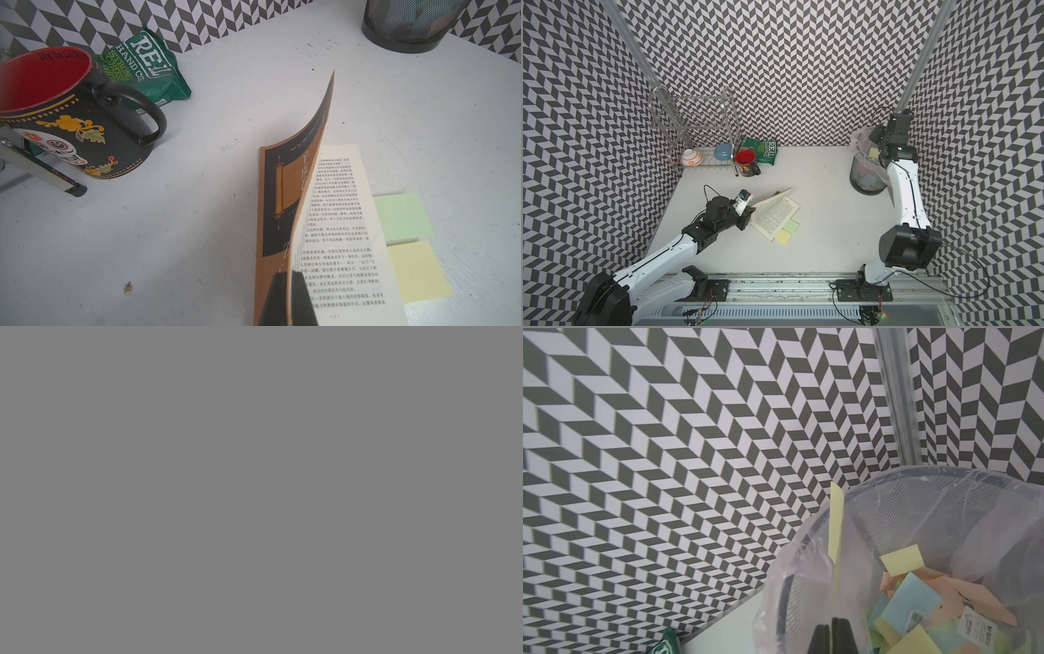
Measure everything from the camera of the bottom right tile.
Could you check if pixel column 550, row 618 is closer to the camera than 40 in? Yes
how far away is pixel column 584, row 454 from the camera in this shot 29.8 cm
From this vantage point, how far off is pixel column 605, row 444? 29.7 cm
